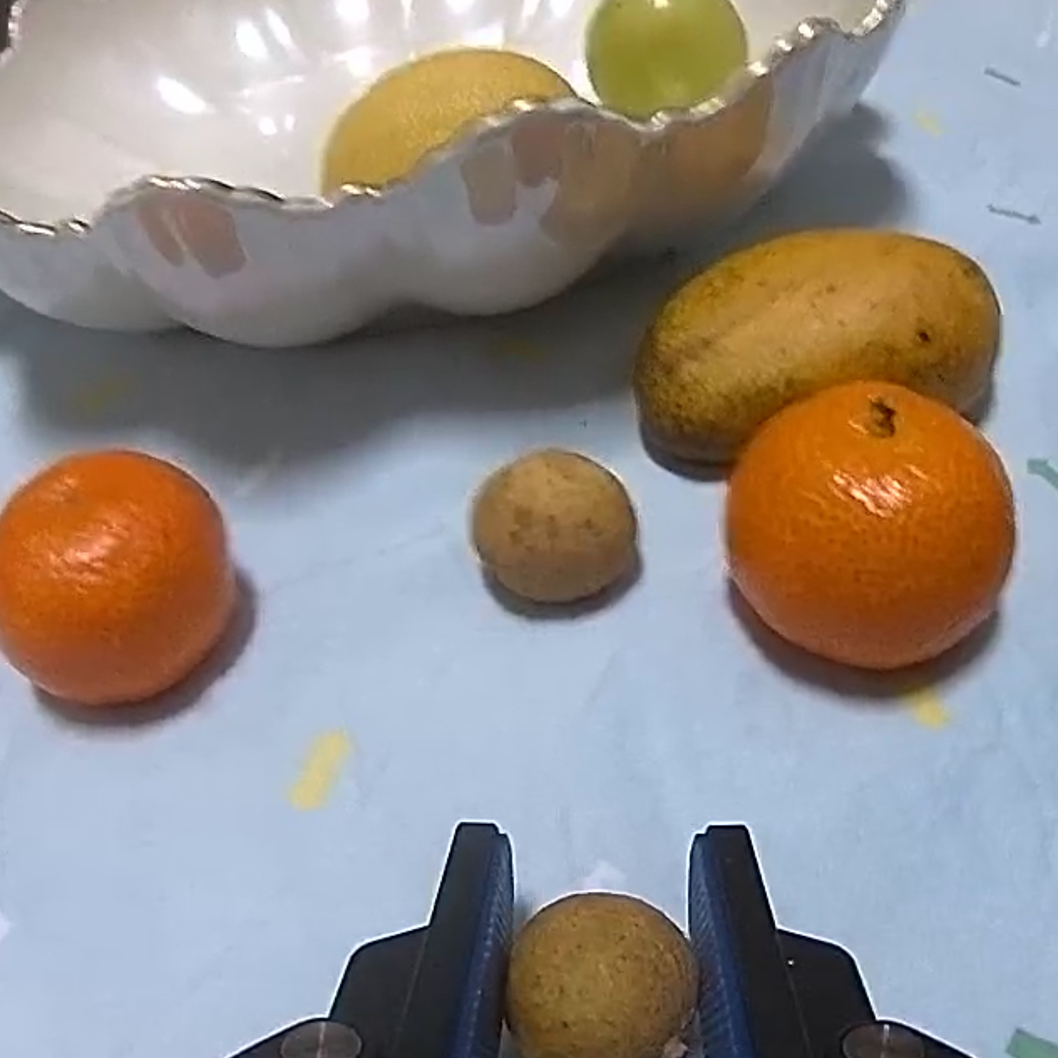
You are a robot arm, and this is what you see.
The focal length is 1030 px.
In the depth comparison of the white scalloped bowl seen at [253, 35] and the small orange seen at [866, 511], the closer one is the small orange.
